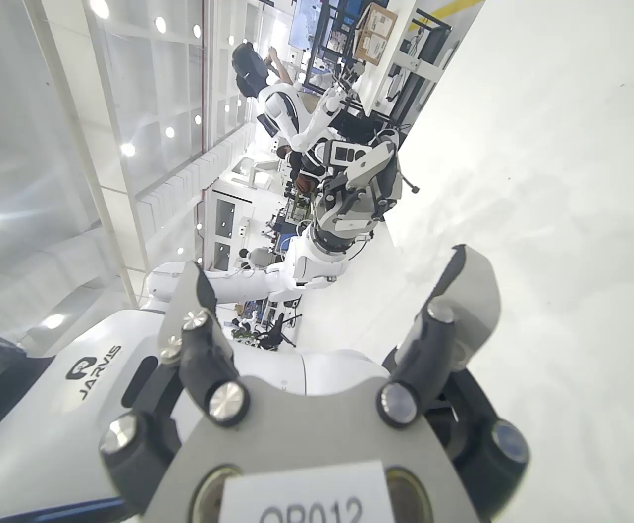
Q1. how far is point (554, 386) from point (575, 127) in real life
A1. 8.8 inches.

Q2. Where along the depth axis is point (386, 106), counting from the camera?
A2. 93.9 inches.

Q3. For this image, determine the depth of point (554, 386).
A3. 6.5 inches.

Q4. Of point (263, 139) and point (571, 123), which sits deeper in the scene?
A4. Point (263, 139).

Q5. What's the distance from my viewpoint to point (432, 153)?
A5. 16.1 inches.

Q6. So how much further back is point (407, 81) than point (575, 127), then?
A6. 71.3 inches.

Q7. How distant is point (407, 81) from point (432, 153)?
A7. 85.5 inches.

